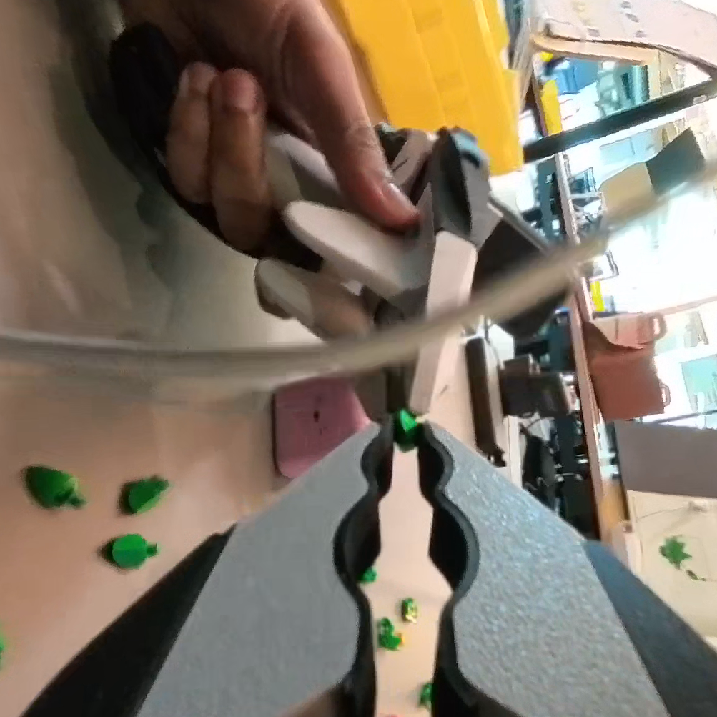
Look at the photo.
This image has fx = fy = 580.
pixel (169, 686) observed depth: 7 centimeters.
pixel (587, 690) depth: 6 centimeters.
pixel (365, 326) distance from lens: 20 centimeters.
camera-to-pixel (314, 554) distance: 9 centimeters.
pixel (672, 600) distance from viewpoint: 43 centimeters.
